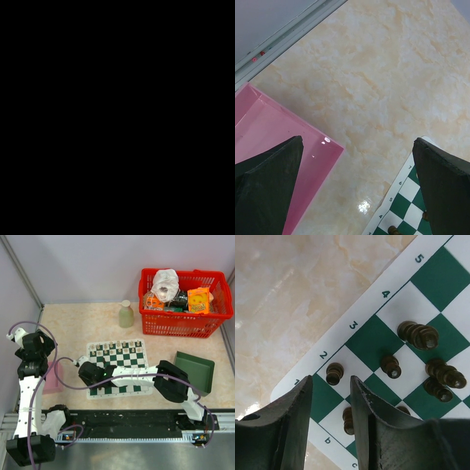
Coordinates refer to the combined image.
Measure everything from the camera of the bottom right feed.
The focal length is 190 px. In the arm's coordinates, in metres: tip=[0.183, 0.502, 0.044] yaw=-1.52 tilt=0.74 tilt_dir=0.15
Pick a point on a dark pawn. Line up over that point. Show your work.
Dark pawn: at (335, 373)
Where the gripper would land: (331, 379)
Gap right in the picture ≈ 0.002 m
Gap up in the picture ≈ 0.005 m
Picture right, in the arm's axes = (cos(yaw), sin(yaw)) = (cos(-1.52), sin(-1.52)) = (0.051, -0.999)
Picture up, in the arm's axes = (-sin(yaw), cos(yaw)) = (0.999, 0.051)
Move = gap right × picture right + gap up × picture up = 0.002 × (0.051, -0.999) + 0.005 × (0.999, 0.051) = (0.005, -0.002) m
New position = tip + move = (0.183, 0.502) + (0.005, -0.002) = (0.188, 0.500) m
Length of the move = √(0.005² + (-0.002)²) = 0.005 m
Already lined up (within 0.02 m)? 0.005 < 0.02, so yes
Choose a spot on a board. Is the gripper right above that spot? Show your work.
Board: at (339, 340)
Where the gripper would land: (331, 379)
Gap right in the picture ≈ 0.003 m
Gap up in the picture ≈ 0.029 m
Picture right, in the arm's axes = (cos(yaw), sin(yaw)) = (cos(-1.52), sin(-1.52)) = (0.051, -0.999)
Picture up, in the arm's axes = (-sin(yaw), cos(yaw)) = (0.999, 0.051)
Move = gap right × picture right + gap up × picture up = 0.003 × (0.051, -0.999) + 0.029 × (0.999, 0.051) = (0.029, -0.002) m
New position = tip + move = (0.183, 0.502) + (0.029, -0.002) = (0.212, 0.500) m
Length of the move = √(0.029² + (-0.002)²) = 0.029 m
Lined up (within 0.02 m)? 0.029 ≥ 0.02, so no
